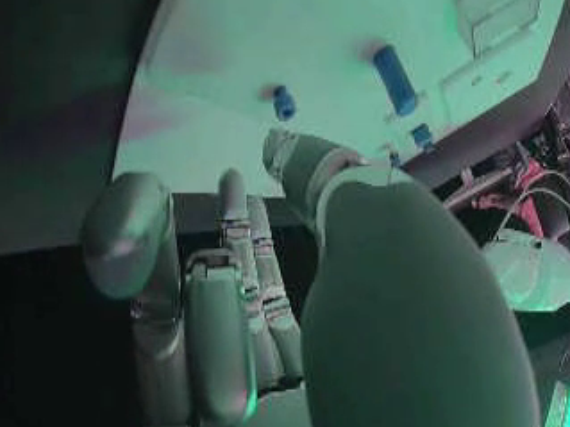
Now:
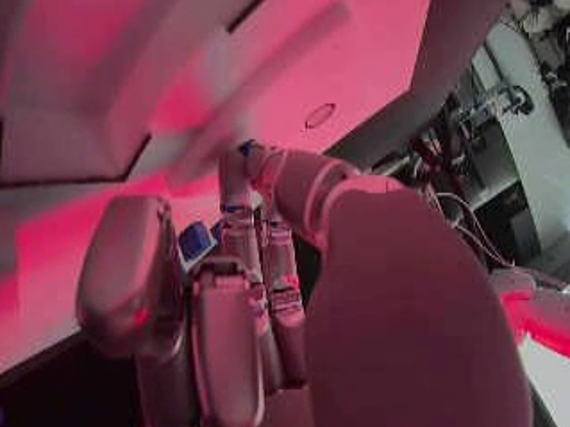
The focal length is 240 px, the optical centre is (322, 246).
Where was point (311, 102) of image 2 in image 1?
[502, 70]
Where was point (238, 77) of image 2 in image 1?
[493, 46]
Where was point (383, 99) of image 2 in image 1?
[522, 84]
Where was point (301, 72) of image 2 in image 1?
[508, 52]
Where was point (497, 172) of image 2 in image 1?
out of view
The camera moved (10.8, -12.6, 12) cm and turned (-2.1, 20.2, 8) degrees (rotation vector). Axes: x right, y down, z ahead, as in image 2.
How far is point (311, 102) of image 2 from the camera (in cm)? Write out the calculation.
Same point in image 1: (502, 70)
Lens distortion: too large to triangulate
Depth by eye ≈ 12.9 cm
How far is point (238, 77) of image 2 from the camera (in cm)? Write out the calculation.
Same point in image 1: (493, 46)
Lens distortion: too large to triangulate
Depth by eye ≈ 8.0 cm
